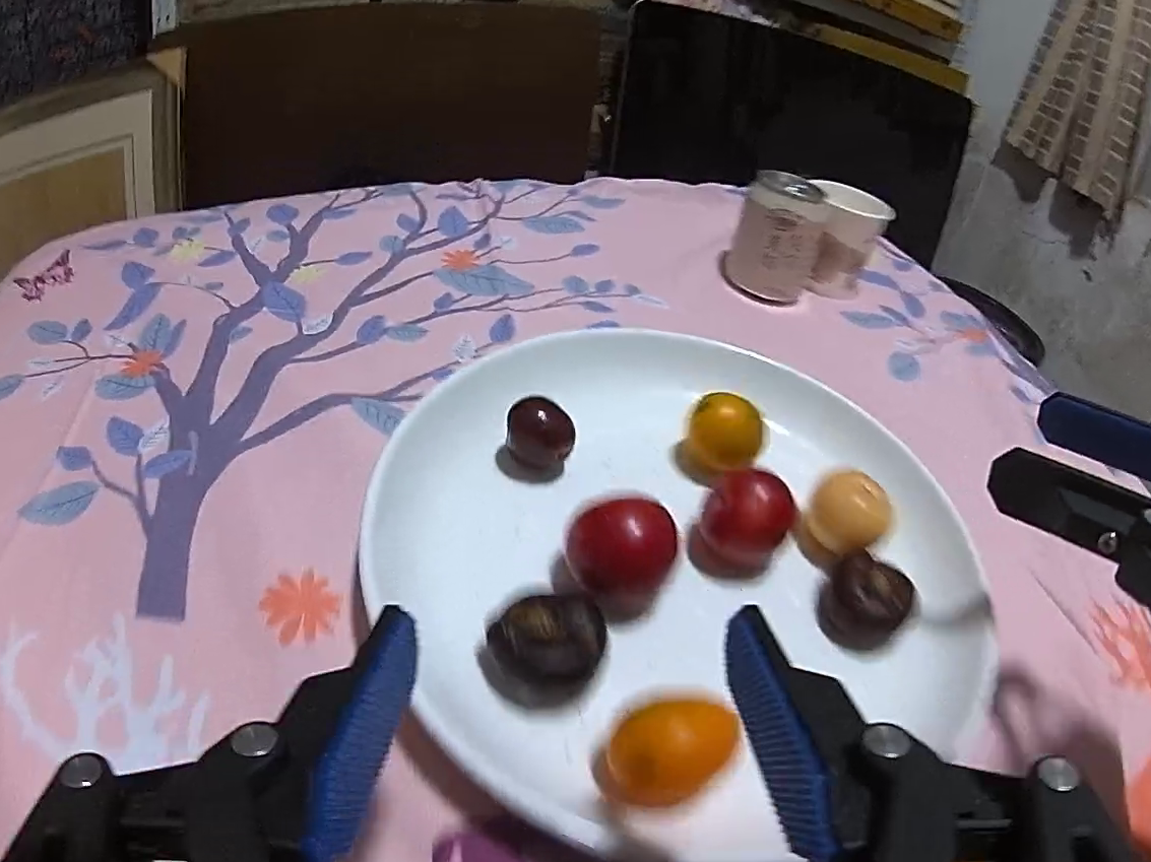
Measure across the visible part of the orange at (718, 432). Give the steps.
Actual size ≈ 3.5 cm
Endpoints: (687, 432), (764, 432)
Apparent size = 764 - 687 = 77 px
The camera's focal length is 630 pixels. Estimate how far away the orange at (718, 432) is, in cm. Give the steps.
Distance from the camera = focal length × actual size / apparent size = 630 × 3.5 / 77 = 28.6 cm
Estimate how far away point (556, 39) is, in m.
1.026
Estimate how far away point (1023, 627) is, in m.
0.246
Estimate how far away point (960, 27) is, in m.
1.086
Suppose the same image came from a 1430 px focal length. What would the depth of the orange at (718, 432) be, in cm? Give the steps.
Distance from the camera = focal length × actual size / apparent size = 1430 × 3.5 / 77 = 65.0 cm
